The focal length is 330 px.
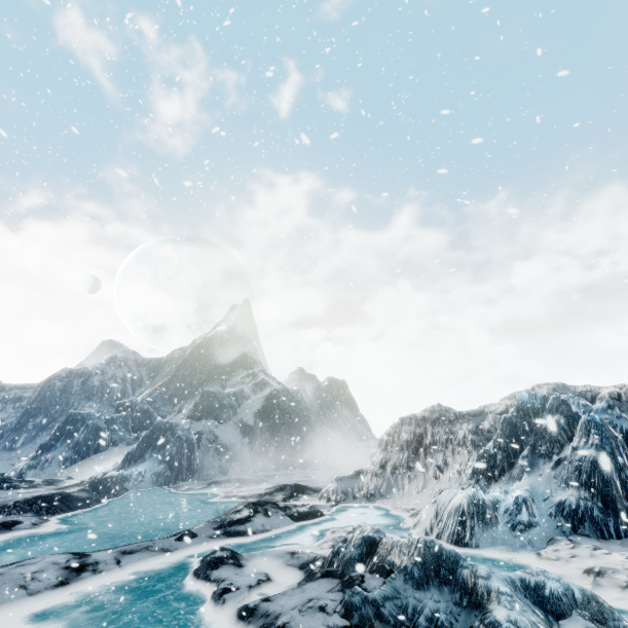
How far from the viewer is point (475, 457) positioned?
15812mm

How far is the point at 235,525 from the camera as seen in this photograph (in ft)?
39.8

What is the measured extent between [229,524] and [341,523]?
16.5 feet

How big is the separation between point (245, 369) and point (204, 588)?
161 feet

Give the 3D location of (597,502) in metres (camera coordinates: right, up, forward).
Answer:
(9.28, -6.22, 10.61)

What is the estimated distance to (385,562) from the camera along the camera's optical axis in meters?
6.64

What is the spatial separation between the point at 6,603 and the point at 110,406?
82.6 meters

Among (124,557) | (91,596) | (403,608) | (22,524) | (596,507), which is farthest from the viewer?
(22,524)

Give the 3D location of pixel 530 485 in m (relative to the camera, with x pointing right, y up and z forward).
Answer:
(8.11, -6.50, 12.14)

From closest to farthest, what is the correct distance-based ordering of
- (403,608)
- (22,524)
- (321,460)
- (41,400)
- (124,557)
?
1. (403,608)
2. (124,557)
3. (22,524)
4. (321,460)
5. (41,400)

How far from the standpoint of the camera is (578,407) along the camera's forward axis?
15065mm

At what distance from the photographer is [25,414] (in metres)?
72.8

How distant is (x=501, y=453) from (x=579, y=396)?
707cm

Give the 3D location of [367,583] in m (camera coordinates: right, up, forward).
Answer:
(1.02, -5.17, 6.14)

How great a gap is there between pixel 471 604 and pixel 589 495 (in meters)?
8.55

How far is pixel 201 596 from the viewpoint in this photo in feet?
24.3

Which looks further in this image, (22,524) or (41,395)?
(41,395)

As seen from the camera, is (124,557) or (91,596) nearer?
(91,596)

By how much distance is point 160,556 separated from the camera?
9749 mm

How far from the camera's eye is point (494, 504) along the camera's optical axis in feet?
36.7

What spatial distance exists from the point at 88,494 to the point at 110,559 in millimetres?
15640

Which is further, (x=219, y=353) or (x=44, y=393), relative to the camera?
(x=44, y=393)

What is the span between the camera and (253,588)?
7306 millimetres
